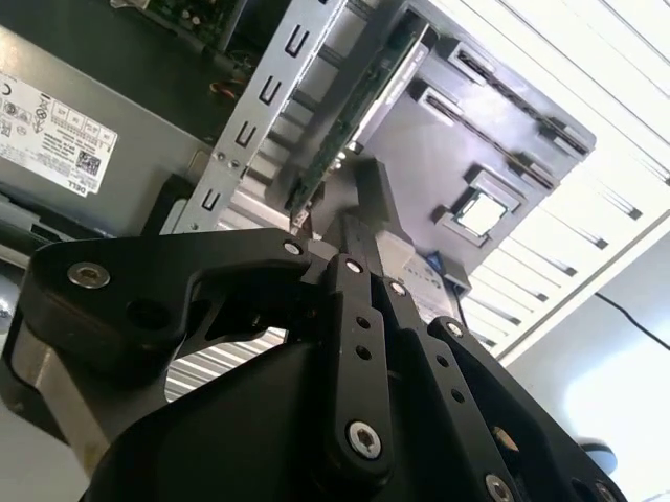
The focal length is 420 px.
Measured from the camera, the surface at (225, 328) is 103 millimetres away.
Measured from the camera, the surface at (594, 48) is 315 millimetres away.
Of the surface at (464, 121) and the surface at (583, 292), the camera is farther from the surface at (583, 292).
Between the surface at (600, 16) and the surface at (668, 197), the greater distance from the camera belongs to the surface at (668, 197).
The distance from the camera to the surface at (603, 184) is 375 millimetres.
